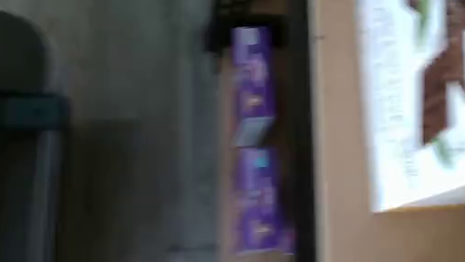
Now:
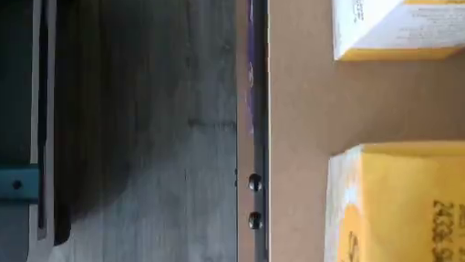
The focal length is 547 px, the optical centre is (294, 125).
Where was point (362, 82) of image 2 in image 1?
[401, 231]
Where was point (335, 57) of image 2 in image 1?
[376, 209]
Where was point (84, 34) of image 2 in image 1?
[70, 165]
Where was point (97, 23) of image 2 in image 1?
[83, 154]
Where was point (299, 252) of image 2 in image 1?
out of view
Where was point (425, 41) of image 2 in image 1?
[460, 203]
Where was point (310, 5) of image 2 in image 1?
[355, 168]
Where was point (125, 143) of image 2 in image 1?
out of view
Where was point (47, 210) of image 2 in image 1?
out of view
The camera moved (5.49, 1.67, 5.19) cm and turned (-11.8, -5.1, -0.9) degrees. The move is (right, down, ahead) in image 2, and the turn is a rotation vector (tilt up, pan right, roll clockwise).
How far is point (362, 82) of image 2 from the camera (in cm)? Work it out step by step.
Same point in image 1: (401, 231)
Lens distortion: small
With the camera's turn undone = (401, 231) rotated by (11.8, 5.1, 0.9) degrees = (449, 120)
Disparity in x = 449 - 362 = 87 px
Pixels from centre = 449 - 294 = 155 px
Depth = (focal length * move right - pixels from centre * move ahead) / disparity = (547 * 5.49 - 155 * 5.19) / 87 = (3003.03 - 804.45) / 87 = 2198.58 / 87 = 25.3 cm
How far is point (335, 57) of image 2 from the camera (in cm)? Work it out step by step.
Same point in image 1: (376, 209)
Lens distortion: small
With the camera's turn undone = (376, 209) rotated by (11.8, 5.1, 0.9) degrees = (425, 98)
Disparity in x = 425 - 335 = 90 px
Pixels from centre = 425 - 294 = 131 px
Depth = (focal length * move right - pixels from centre * move ahead) / disparity = (547 * 5.49 - 131 * 5.19) / 90 = (3003.03 - 679.89) / 90 = 2323.14 / 90 = 25.8 cm
